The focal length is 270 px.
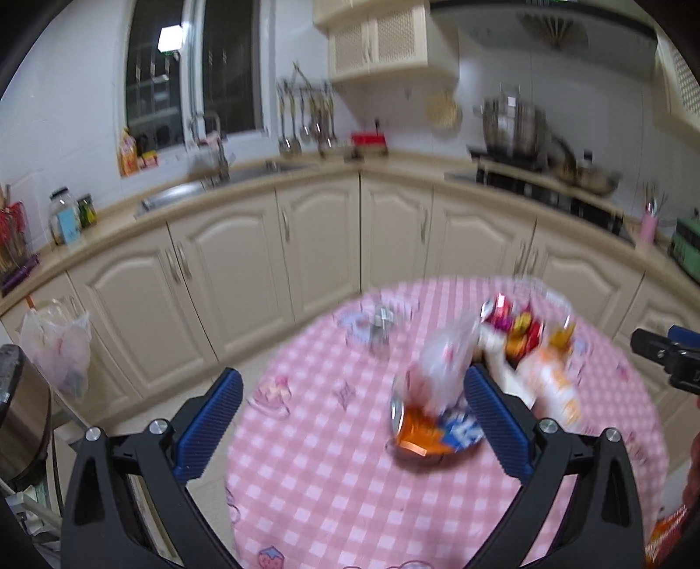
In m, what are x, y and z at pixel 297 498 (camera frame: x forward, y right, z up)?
(0.179, -0.047, -0.176)

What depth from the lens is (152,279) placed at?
2.489 feet

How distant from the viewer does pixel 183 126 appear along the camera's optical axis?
105.0 cm

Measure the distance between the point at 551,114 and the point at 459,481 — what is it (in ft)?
4.725

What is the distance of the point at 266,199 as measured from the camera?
948 millimetres

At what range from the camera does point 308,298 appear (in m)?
1.313

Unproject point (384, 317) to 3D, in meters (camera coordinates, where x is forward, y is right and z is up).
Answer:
(0.384, 0.046, -0.036)

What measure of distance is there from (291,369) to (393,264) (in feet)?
3.325

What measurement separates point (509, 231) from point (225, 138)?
131.6cm

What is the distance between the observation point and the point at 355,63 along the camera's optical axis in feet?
3.797

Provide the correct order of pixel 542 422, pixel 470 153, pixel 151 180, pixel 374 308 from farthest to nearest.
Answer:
pixel 151 180, pixel 470 153, pixel 374 308, pixel 542 422

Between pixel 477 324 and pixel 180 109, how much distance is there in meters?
1.665

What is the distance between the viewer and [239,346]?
3.746 feet

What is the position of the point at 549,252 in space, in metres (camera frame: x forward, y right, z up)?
(0.672, 0.615, 0.126)

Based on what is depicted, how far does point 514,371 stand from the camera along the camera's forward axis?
265 millimetres

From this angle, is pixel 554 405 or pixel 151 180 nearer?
pixel 554 405

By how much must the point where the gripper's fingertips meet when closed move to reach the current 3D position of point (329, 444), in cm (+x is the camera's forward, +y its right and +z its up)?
(9.6, -2.1, -11.0)

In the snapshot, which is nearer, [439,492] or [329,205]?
[439,492]

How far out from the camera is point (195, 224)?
80.2 centimetres

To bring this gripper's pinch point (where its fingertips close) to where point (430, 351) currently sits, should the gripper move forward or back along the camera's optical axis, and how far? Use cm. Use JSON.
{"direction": "forward", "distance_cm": 9.2}

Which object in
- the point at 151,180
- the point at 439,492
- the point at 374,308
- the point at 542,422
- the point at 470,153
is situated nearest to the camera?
the point at 542,422

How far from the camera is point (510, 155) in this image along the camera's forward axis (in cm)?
82.8

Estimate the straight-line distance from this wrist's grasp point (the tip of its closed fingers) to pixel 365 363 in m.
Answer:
0.192

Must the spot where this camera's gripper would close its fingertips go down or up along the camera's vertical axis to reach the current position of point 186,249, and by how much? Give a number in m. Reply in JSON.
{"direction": "up", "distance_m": 0.188}

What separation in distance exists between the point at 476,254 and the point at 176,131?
160.7 centimetres

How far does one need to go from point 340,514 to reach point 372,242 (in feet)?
3.989
